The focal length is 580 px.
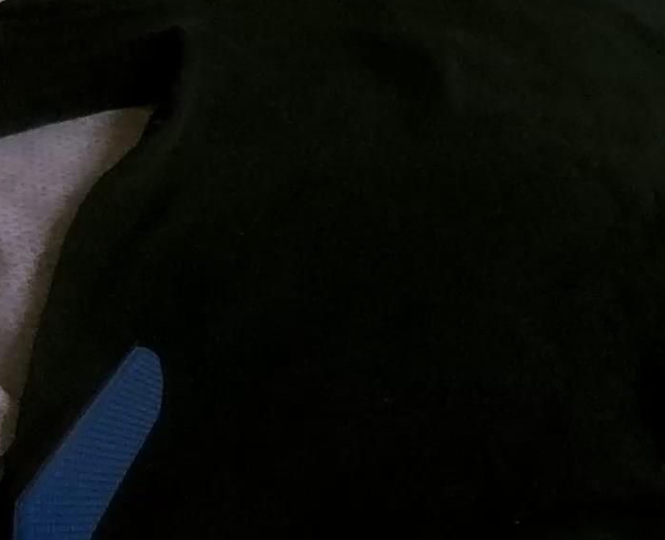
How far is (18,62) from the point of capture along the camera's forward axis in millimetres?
278

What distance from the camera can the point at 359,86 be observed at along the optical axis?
0.874 feet

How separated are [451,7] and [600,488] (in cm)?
26.4

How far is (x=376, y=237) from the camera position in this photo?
21.9cm

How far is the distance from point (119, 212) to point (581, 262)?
0.180m

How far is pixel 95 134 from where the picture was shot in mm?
263

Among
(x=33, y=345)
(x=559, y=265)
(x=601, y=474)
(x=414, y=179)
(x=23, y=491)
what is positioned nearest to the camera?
(x=23, y=491)

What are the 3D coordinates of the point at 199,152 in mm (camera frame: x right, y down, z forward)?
(-57, -48, 238)

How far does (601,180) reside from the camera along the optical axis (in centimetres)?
23.9

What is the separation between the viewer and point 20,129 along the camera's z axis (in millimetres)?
261

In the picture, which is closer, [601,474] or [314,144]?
[601,474]

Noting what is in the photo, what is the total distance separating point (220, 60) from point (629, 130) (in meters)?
0.209

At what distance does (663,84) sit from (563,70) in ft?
0.218

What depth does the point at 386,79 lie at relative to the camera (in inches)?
10.61

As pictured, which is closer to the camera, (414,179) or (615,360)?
(615,360)

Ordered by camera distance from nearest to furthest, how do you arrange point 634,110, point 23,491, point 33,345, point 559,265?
1. point 23,491
2. point 33,345
3. point 559,265
4. point 634,110

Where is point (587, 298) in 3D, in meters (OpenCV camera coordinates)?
(0.095, 0.013, 0.204)

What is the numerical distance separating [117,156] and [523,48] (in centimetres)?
21.8

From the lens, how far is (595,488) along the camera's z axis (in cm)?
16.3

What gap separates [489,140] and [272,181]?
99 mm

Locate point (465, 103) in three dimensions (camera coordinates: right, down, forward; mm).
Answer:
(63, -79, 263)

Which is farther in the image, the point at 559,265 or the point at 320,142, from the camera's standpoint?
the point at 320,142

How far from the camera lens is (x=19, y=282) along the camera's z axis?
0.675 feet
